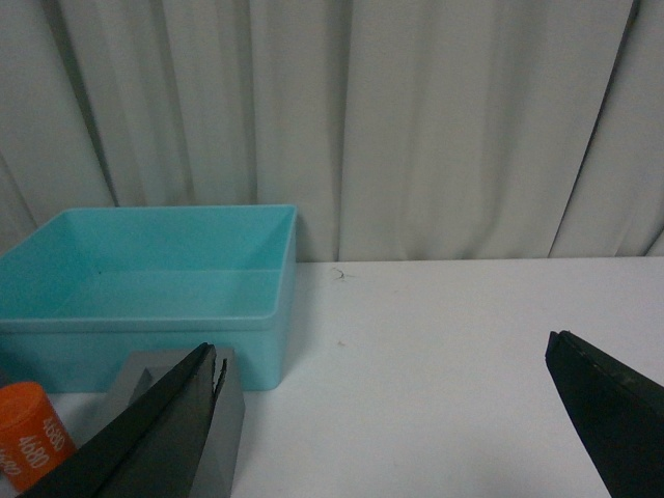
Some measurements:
Input: Need to align with the gray cube at pixel (226, 415): what's my horizontal and vertical correction, in cm? Roughly is fine.
Output: left by 9 cm, then down by 20 cm
Input: I need to point straight at the cylinder at pixel (32, 432). How much left/right, how much up/down, in cm? Roughly is fine.
Output: left by 23 cm, then down by 20 cm
Input: Estimate how much forward motion is left before the fingertips come level with the cylinder at pixel (32, 432). Give it in cm. Roughly is fine.
Output: approximately 12 cm
